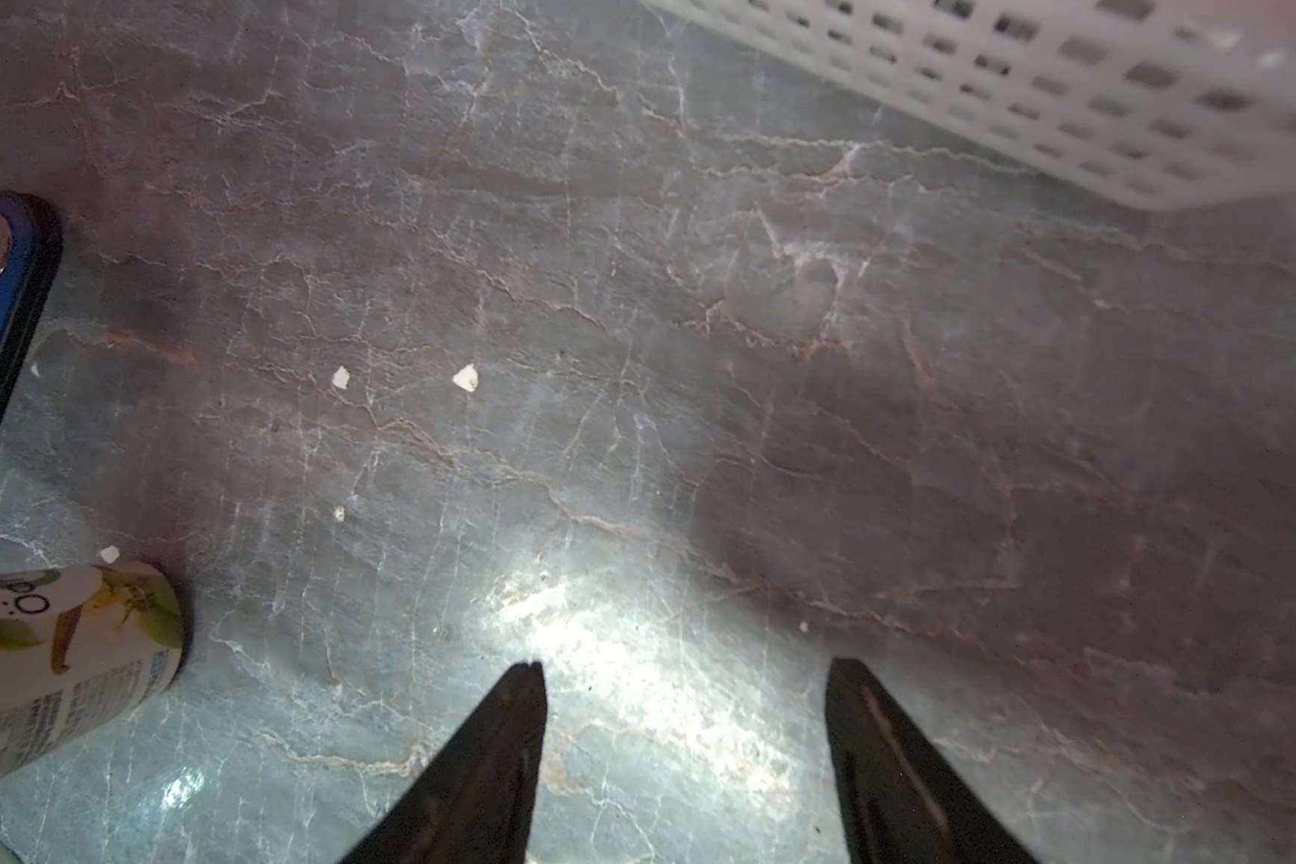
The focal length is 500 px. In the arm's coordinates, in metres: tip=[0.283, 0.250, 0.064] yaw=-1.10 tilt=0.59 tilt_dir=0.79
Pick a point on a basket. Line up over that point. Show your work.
Basket: pixel (1173, 62)
Going straight down, the gripper lands at: (718, 611)
Offset right in the image ≈ 0.077 m
Offset up in the image ≈ 0.098 m
Image right, in the arm's axes = (cos(yaw), sin(yaw)) = (cos(-1.10), sin(-1.10)) = (0.454, -0.891)
Image up, in the arm's axes = (-sin(yaw), cos(yaw)) = (0.891, 0.454)
Move = offset right × image right + offset up × image up = 0.077 × (0.454, -0.891) + 0.098 × (0.891, 0.454) = (0.122, -0.024) m
New position = tip + move = (0.283, 0.250) + (0.122, -0.024) = (0.405, 0.226) m
Length of the move = √(0.122² + (-0.024)²) = 0.124 m
Already lined up (within 0.02 m)? 0.124 ≥ 0.02, so no
